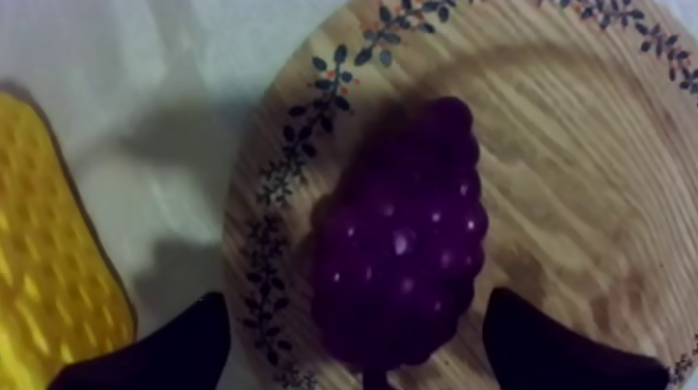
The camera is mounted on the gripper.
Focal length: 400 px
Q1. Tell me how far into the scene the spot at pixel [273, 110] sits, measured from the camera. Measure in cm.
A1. 17.7 cm

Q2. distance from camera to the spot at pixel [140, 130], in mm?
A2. 198 mm

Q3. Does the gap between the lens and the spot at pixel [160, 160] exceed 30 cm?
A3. no

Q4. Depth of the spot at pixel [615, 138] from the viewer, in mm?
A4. 160 mm

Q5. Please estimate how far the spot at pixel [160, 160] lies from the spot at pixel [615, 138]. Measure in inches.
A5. 9.1 in

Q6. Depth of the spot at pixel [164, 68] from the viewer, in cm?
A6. 19.3 cm

